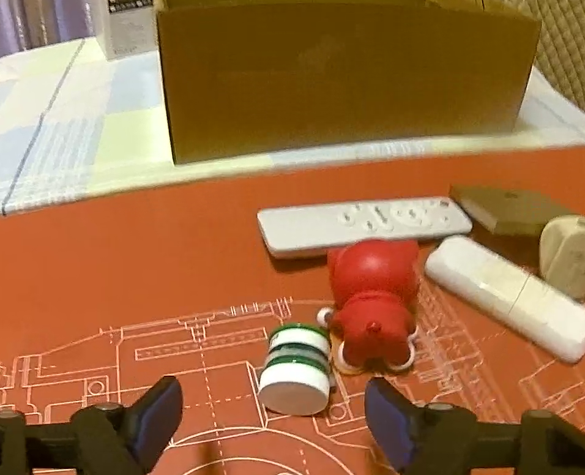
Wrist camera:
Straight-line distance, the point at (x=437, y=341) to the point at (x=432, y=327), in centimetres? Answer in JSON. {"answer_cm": 0.9}
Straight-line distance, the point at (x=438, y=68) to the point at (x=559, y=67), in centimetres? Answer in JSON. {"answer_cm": 67.7}
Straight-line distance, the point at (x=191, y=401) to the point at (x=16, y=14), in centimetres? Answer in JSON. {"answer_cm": 146.9}
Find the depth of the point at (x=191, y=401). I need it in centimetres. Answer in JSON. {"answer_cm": 20.1}
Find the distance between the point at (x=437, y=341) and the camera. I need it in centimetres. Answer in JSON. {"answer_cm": 23.4}
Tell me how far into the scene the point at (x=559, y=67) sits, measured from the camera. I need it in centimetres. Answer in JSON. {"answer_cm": 80.3}
